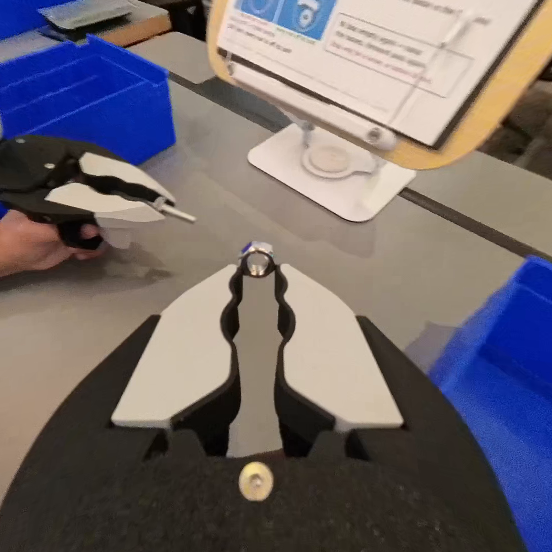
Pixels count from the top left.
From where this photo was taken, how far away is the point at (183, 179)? Maybe 16.8 inches.
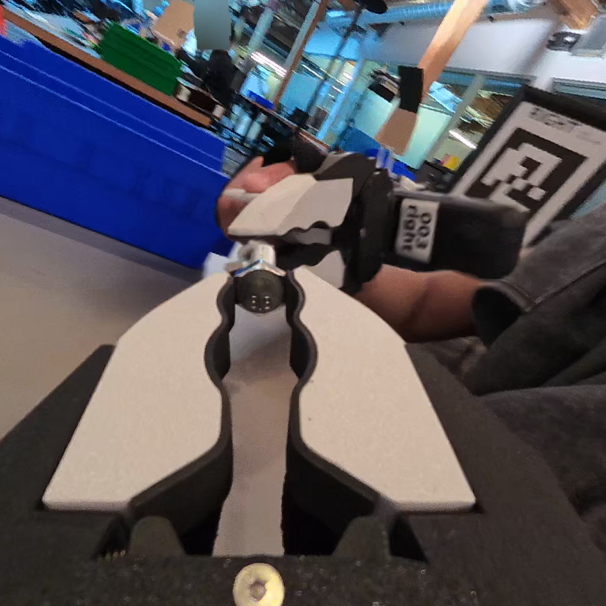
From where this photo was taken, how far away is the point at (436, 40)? Maybe 159.2 inches.
